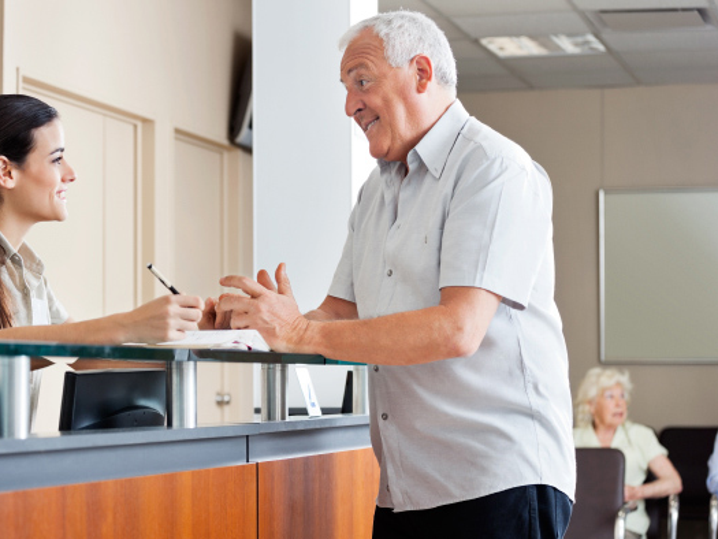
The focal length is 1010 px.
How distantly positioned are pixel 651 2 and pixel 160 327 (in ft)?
16.1

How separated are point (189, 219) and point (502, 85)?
10.7 ft

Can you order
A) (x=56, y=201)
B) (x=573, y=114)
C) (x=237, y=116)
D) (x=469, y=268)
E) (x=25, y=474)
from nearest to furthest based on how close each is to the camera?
(x=25, y=474)
(x=469, y=268)
(x=56, y=201)
(x=237, y=116)
(x=573, y=114)

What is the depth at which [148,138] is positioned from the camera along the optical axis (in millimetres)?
5164

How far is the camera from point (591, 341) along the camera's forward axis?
7796mm

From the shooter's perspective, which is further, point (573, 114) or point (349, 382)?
point (573, 114)

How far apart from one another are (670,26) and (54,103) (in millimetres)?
3836

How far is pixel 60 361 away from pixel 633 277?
6.69m

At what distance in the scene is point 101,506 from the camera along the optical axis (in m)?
1.43

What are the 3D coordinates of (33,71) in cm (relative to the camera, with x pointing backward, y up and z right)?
(-415, 82, -135)

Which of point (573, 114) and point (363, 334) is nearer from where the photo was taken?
point (363, 334)

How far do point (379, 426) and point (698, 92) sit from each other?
6614mm

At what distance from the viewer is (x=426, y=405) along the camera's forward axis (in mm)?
1703

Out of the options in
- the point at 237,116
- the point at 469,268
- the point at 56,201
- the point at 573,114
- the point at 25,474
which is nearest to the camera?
the point at 25,474

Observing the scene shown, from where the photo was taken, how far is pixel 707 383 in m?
7.55

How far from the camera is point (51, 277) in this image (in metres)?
4.44

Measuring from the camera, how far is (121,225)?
197 inches

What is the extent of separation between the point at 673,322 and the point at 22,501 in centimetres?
692

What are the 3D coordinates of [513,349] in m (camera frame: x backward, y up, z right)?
(-1.67, -0.13, 0.25)

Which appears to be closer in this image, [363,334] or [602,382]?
[363,334]

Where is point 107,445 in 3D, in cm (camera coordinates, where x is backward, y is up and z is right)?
(-146, -25, -36)

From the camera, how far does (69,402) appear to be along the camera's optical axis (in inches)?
60.6

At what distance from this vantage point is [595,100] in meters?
7.88
